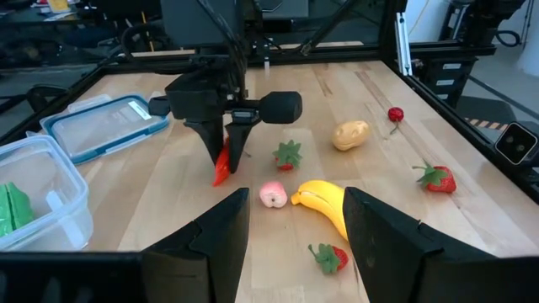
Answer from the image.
Operator: Putting the banana at (318, 194) and the green toy vegetable at (15, 209) in a lunchbox without changing their sideways order in the image, on which side does the banana at (318, 194) end up: left or right?
Robot: right
Operator: To line the banana at (318, 194) up horizontally with the green toy vegetable at (15, 209) in the image, which way should it not slide, right or left?
Robot: right
